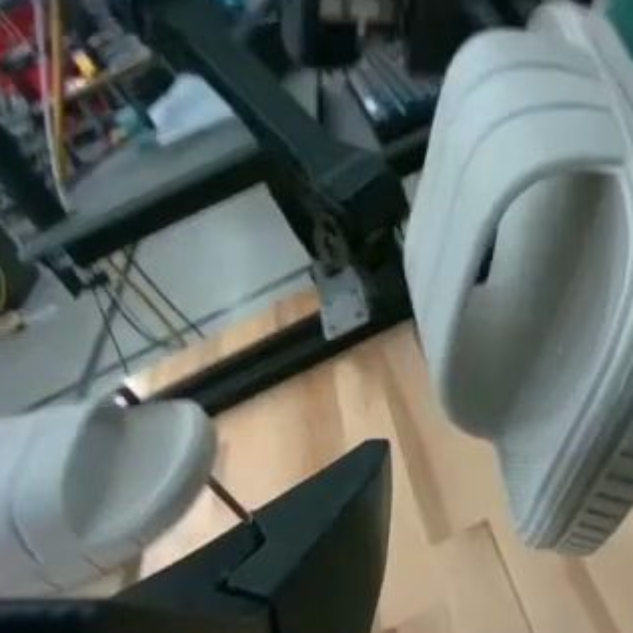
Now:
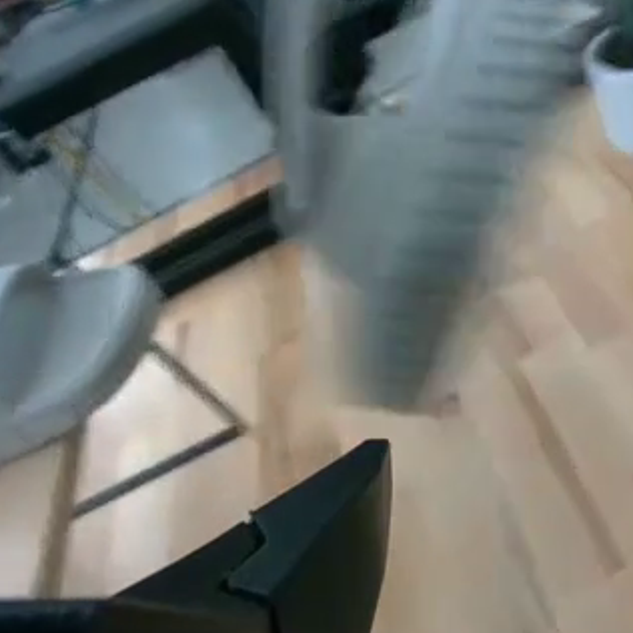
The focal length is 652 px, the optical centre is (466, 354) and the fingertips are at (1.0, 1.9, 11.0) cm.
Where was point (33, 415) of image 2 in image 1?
[98, 544]
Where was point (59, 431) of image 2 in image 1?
[119, 559]
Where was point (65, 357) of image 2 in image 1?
[129, 491]
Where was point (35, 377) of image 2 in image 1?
[101, 508]
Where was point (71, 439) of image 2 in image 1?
[129, 568]
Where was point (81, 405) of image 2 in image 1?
[143, 536]
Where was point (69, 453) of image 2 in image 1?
[126, 579]
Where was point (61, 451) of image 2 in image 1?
[119, 578]
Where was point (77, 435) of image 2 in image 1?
[135, 565]
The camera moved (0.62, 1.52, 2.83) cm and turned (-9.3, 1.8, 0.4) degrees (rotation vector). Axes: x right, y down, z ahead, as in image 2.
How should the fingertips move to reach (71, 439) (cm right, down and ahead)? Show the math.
In image 1: (129, 568)
Lens distortion: small
Without the rotation = (129, 568) rotated by (9.3, -1.8, -0.4) degrees = (118, 461)
Disparity in x = 118 - 71 = 47 px
Pixels from centre = 118 - 466 = -348 px
Depth = (focal length × move right - pixels from centre × move ahead) / disparity = (652 × 0.62 - (-348) × 2.83) / 47 = (404.24 - (-984.84)) / 47 = 1389.08 / 47 = 29.6 cm
Right of the camera ≈ -18.2 cm
Down from the camera ≈ 3.9 cm
From the fingertips = (right, down, depth) - fingertips = (-18.2, 3.9, 29.6) - (1.0, 1.9, 11.0) = (-19.2, 2.0, 18.6) cm
If I closed now, would that point be between the fingertips? no
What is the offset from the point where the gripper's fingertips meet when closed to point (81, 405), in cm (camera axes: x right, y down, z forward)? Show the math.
In image 1: (143, 536)
Lens distortion: small
Without the rotation = (143, 536) rotated by (9.3, -1.8, -0.4) degrees = (129, 430)
Disparity in x = 129 - 81 = 48 px
Pixels from centre = 129 - 466 = -337 px
Depth = (focal length × move right - pixels from centre × move ahead) / disparity = (652 × 0.62 - (-337) × 2.83) / 48 = (404.24 - (-953.71)) / 48 = 1357.95 / 48 = 28.3 cm
Right of the camera ≈ -16.9 cm
Down from the camera ≈ 2.3 cm
From the fingertips = (right, down, depth) - fingertips = (-16.9, 2.3, 28.3) - (1.0, 1.9, 11.0) = (-17.9, 0.4, 17.3) cm
If I closed now, would that point be between the fingertips? no
